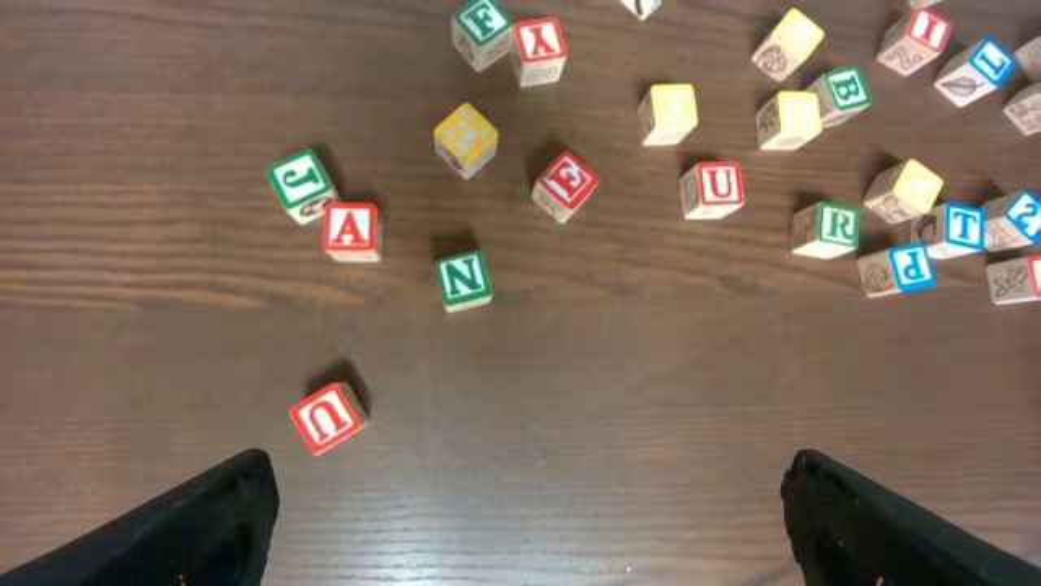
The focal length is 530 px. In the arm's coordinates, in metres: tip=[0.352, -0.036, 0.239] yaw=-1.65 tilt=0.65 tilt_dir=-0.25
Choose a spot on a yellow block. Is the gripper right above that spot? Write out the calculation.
Yellow block: pixel (466, 135)
Where the gripper would land: (471, 414)
Gap right in the picture ≈ -0.010 m
Gap up in the picture ≈ 0.173 m
Picture right, in the arm's axes = (cos(yaw), sin(yaw)) = (cos(-1.65), sin(-1.65)) = (-0.079, -0.997)
Picture up, in the arm's axes = (-sin(yaw), cos(yaw)) = (0.997, -0.079)
Move = gap right × picture right + gap up × picture up = -0.010 × (-0.079, -0.997) + 0.173 × (0.997, -0.079) = (0.173, -0.004) m
Target = tip + move = (0.352, -0.036) + (0.173, -0.004) = (0.525, -0.040) m
Distance to move = √(0.173² + (-0.004)²) = 0.173 m
Lined up (within 0.02 m)? 0.173 ≥ 0.02, so no
